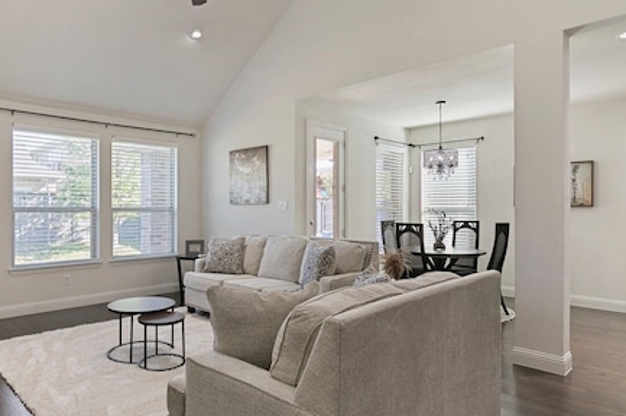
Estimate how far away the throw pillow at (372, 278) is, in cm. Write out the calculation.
Edge pixels: (353, 284), (390, 278)
True size ~ 19.7 cm
Apparent size = sqrt((390 - 353)**2 + (284 - 278)**2) = 37 px
Focal length ~ 440 px
Depth = focal length * true size / apparent size = 440 * 19.7 / 37 = 234.3 cm
